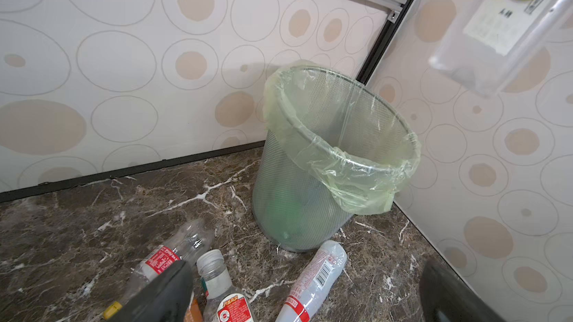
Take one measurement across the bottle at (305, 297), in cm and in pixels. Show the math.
Physical size ≈ 5.6 cm
Edge pixels: (291, 289), (320, 306)
Size in pixels = √((320 - 291)² + (306 - 289)²) = 34 px
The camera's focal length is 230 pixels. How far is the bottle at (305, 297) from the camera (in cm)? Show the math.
Depth = focal length × physical size / size in pixels = 230 × 5.6 / 34 = 37.9 cm
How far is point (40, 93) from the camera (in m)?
0.346
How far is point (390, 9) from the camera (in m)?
0.624
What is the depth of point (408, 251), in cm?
59.7
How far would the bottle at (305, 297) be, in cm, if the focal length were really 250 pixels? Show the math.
Depth = focal length × physical size / size in pixels = 250 × 5.6 / 34 = 41.2 cm
